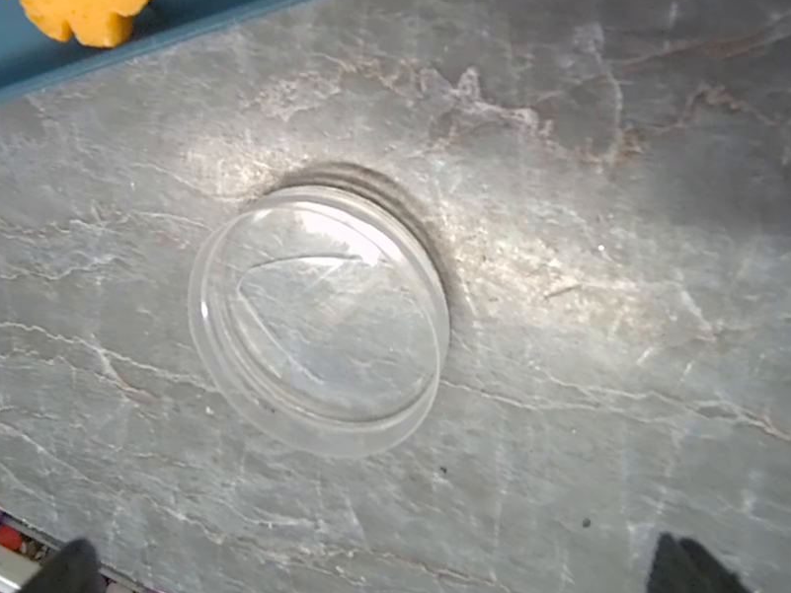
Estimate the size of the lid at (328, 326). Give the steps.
Physical size ≈ 6.9 cm
Opposite edges: (242, 213), (409, 433)
Size in pixels = sqrt((409 - 242)^2 + (433 - 213)^2) = 276 px
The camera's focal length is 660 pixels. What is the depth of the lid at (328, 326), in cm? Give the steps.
Distance from the camera = focal length * physical size / size in pixels = 660 * 6.9 / 276 = 16.5 cm
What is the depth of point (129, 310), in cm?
19.2
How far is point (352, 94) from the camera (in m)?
0.147
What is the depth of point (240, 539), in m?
0.212
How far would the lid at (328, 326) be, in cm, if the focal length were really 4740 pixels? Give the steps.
Distance from the camera = focal length * physical size / size in pixels = 4740 * 6.9 / 276 = 118.5 cm
